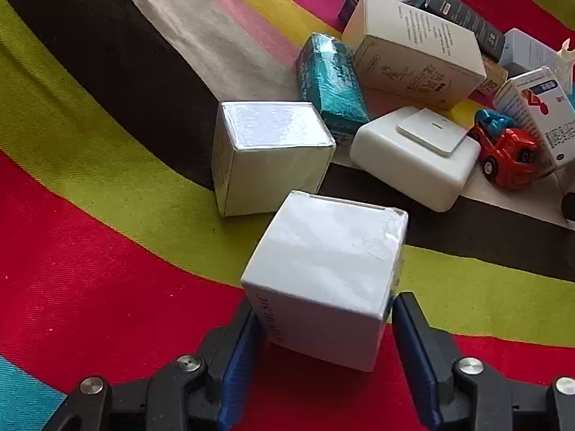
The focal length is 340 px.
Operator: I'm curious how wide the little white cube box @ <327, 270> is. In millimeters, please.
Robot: 41 millimetres
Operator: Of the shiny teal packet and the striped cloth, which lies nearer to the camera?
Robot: The striped cloth
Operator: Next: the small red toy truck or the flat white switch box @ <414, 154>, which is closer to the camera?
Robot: The flat white switch box
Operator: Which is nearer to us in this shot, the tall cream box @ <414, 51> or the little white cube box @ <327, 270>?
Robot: The little white cube box
